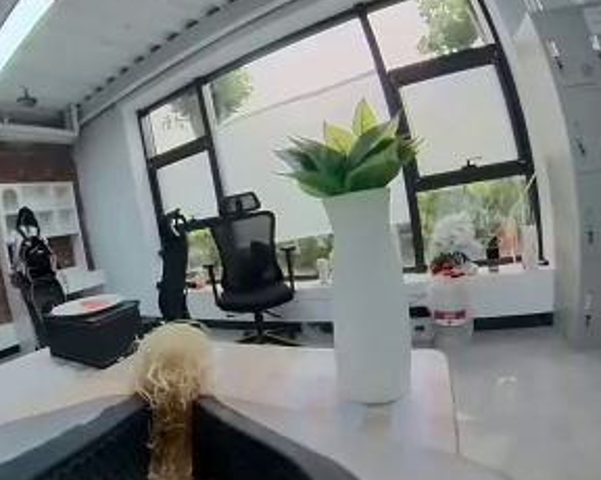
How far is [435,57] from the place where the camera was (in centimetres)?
238.3

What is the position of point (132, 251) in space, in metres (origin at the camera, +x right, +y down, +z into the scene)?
(-1.824, 0.131, 3.123)

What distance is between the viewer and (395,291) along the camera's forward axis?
1.175 feet

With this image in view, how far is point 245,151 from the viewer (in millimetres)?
2986

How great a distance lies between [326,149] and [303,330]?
2.38 m

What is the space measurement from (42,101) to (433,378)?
4063mm

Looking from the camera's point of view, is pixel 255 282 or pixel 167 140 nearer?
pixel 255 282

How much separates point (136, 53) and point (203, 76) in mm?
721

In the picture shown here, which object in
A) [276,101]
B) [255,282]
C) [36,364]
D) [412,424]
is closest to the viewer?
[412,424]

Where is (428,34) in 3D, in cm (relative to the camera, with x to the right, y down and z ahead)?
(111.5, -157.5, 237.0)

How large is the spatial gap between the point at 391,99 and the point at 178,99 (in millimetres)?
2113

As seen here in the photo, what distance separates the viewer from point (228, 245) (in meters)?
2.44

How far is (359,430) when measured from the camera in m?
0.31

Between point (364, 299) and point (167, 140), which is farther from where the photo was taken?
point (167, 140)

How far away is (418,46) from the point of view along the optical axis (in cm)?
241.3

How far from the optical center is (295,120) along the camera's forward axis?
2.83m

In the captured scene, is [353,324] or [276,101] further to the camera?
[276,101]

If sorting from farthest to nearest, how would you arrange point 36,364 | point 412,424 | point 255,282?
point 255,282 > point 36,364 > point 412,424

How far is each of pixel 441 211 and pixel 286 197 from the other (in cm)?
129.3

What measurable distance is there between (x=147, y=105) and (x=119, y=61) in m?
0.65

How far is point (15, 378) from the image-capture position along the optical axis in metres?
0.39

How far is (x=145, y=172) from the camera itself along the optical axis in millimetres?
3160

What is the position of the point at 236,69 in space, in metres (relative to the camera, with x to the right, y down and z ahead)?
(-0.530, -1.682, 2.875)
